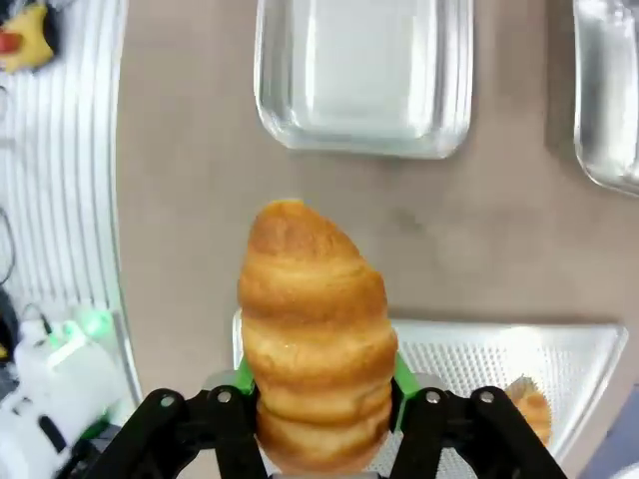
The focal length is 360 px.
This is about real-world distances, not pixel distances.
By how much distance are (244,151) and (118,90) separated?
0.13m

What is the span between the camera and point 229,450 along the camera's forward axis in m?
0.08

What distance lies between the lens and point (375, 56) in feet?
0.77

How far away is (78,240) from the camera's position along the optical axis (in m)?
0.44

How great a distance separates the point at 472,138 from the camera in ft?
0.82

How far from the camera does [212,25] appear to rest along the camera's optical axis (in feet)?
0.76

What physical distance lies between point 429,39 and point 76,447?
633 mm

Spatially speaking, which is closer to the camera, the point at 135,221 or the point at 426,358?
the point at 135,221

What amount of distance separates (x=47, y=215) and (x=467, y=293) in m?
0.56

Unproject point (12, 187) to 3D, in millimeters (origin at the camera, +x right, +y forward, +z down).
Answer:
(-489, 418, -95)

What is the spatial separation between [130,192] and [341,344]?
25.2cm

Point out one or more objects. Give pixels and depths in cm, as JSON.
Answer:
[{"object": "bread", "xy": [315, 319], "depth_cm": 9.8}, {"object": "steel airtight container", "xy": [364, 75], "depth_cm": 23.7}]

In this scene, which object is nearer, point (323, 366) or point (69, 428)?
point (323, 366)

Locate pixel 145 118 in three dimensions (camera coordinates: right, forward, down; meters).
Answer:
(-0.141, 0.255, -0.103)

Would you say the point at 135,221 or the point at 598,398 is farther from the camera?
the point at 598,398

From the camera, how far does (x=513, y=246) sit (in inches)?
10.71

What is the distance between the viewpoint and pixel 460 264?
0.28 metres

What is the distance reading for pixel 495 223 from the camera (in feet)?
0.88
